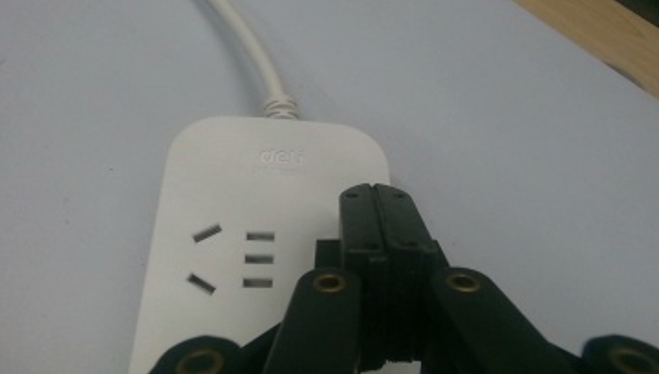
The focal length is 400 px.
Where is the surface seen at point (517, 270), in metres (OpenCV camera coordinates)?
(0.076, 0.034, 0.161)

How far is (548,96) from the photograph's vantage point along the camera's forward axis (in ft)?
0.69

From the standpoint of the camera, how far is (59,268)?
130 mm

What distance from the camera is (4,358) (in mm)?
117

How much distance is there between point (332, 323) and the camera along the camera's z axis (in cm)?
6.0

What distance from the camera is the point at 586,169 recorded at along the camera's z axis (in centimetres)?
19.1

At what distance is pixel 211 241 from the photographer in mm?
113

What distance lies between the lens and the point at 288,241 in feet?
0.38

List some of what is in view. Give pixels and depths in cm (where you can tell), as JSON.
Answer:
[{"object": "power strip", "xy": [231, 248], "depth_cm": 11.3}, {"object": "cord", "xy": [251, 46]}]

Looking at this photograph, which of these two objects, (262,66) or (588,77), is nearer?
(262,66)

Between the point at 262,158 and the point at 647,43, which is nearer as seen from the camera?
the point at 262,158

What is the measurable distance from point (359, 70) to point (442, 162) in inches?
2.32

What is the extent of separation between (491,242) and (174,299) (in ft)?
0.41

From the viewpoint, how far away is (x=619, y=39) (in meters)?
0.26

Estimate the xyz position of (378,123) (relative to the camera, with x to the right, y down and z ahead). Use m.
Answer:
(0.022, -0.028, 0.180)

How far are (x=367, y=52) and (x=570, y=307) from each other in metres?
0.14

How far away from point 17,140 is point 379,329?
15.1cm

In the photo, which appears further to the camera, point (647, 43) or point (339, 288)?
point (647, 43)
